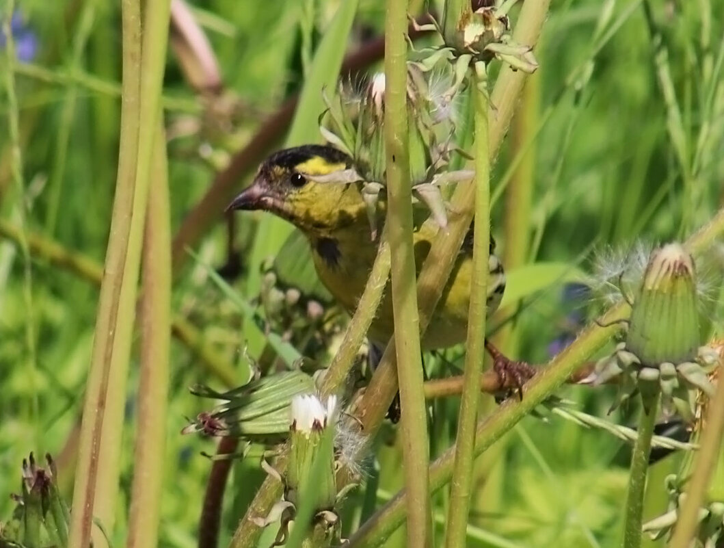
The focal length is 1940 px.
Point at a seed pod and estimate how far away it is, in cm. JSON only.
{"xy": [665, 310], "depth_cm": 35.8}
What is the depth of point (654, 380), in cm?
35.8
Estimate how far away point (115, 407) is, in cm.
40.7
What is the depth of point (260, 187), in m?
0.53
